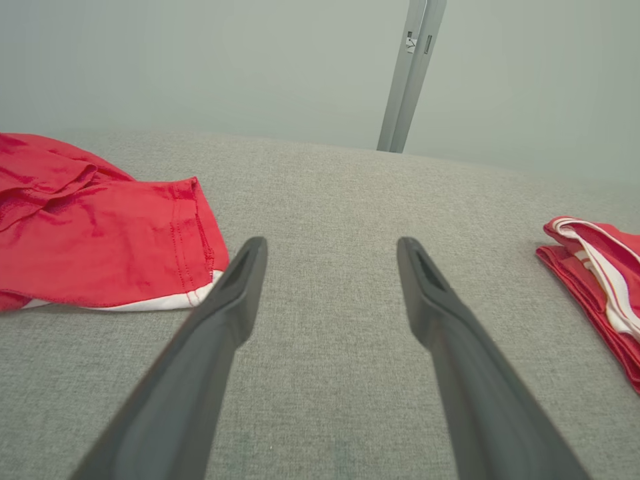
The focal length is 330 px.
How much distance separates the camera from point (335, 116)? No need to be exact.
=> 28 in
How far from the camera would you say point (224, 444) is? No need to be exact.
=> 6 in
Which sits closer to the camera, point (99, 217) or point (531, 249), in this frame?
=> point (99, 217)
Would point (401, 77) be more than 46 in from the camera in this shot?
=> no
Which is closer to where the photo was taken from, point (367, 155) or point (620, 416)?
=> point (620, 416)
